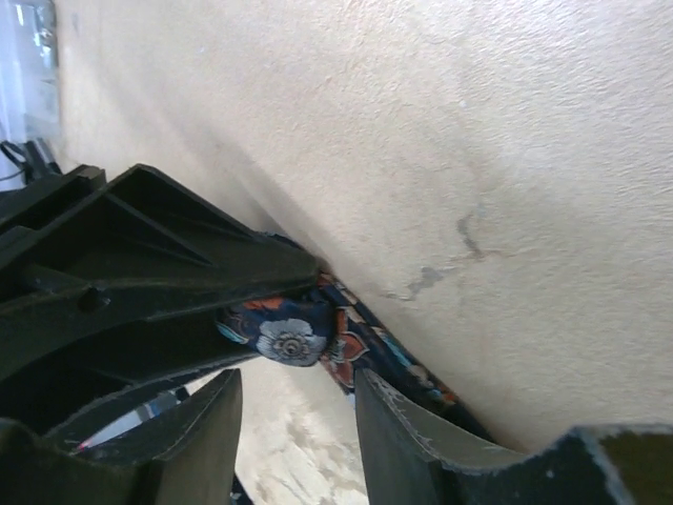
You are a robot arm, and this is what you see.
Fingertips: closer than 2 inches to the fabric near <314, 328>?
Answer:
Yes
